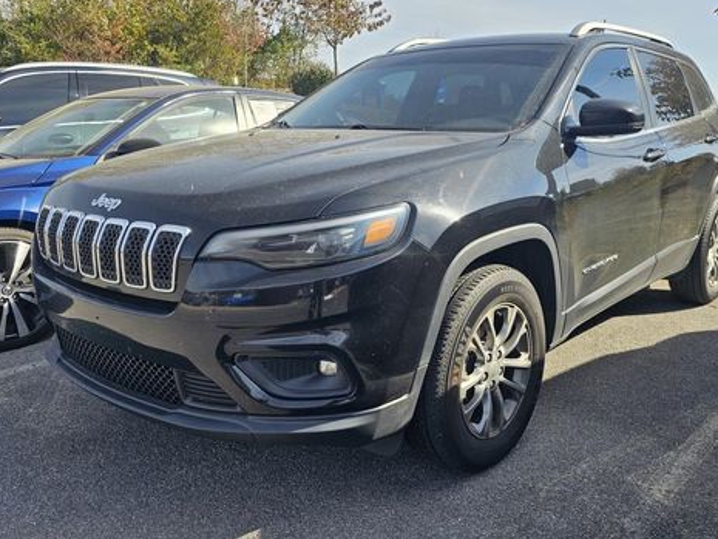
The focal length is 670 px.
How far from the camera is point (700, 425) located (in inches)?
123

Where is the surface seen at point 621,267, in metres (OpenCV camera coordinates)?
(1.39, -0.01, 3.52)

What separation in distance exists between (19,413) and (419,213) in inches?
92.9

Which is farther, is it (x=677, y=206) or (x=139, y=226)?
(x=677, y=206)

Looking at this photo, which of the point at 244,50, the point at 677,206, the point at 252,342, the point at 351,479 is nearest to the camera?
the point at 252,342

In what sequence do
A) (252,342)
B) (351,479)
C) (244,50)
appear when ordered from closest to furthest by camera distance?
(252,342) → (351,479) → (244,50)

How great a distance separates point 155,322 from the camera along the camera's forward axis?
2.33m

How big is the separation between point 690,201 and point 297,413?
10.5 feet

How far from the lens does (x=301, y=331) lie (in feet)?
7.16

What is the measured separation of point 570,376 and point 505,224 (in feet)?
4.76

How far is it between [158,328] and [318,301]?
1.92 ft

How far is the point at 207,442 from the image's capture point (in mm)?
3080

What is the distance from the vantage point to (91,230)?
2.56 meters

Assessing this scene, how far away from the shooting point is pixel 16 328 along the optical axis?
169 inches

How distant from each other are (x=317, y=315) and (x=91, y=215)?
1032 millimetres

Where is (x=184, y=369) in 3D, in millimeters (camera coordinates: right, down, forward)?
(-602, 347, 2350)

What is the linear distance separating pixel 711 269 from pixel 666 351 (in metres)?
1.23

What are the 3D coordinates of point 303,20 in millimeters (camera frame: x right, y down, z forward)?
(-1797, -8078, 21901)

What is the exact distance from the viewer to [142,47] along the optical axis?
19.3m

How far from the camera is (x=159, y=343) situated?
234 centimetres

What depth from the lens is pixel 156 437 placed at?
3.11 metres

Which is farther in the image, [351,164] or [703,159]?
[703,159]

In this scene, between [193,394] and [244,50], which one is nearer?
[193,394]
